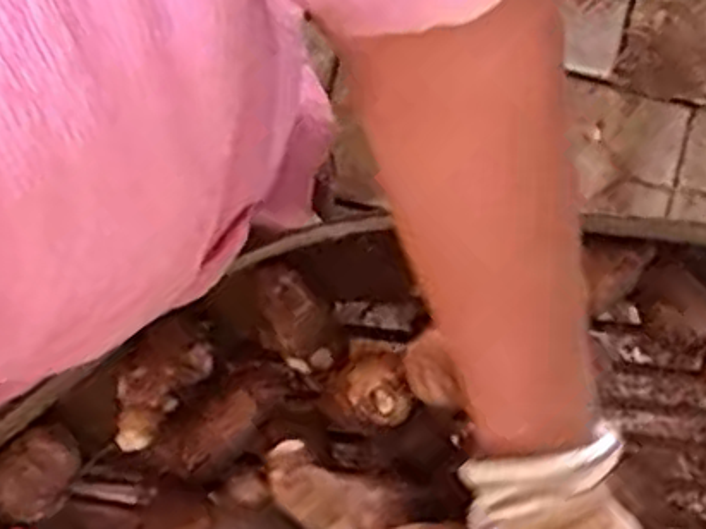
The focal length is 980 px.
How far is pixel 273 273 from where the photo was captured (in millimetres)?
529

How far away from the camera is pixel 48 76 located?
0.259 metres

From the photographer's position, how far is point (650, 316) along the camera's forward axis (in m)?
0.512

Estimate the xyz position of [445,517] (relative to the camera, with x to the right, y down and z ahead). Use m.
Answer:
(0.044, 0.120, 0.464)

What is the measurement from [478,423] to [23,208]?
211 millimetres

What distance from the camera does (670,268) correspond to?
1.644ft

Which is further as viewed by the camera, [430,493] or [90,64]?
[430,493]

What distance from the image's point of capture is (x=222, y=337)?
1.793 ft

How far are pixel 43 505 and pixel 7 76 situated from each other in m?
0.345

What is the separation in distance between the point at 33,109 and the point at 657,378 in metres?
0.386

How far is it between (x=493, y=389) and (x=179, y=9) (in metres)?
0.208

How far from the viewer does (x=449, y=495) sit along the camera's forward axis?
478 mm

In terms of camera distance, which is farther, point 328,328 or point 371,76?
point 328,328

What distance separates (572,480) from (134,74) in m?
0.231

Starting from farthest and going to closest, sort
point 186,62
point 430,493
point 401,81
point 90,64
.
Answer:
point 430,493
point 401,81
point 186,62
point 90,64

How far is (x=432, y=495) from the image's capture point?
474mm

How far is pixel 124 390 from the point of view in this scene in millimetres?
545

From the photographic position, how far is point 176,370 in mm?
520

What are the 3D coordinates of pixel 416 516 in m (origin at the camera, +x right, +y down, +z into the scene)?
(0.030, 0.119, 0.465)

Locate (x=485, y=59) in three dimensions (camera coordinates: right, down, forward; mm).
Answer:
(49, -77, 367)

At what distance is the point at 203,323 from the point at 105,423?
0.085 metres

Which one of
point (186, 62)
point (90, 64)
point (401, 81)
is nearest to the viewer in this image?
point (90, 64)

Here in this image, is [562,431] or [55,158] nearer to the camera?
[55,158]
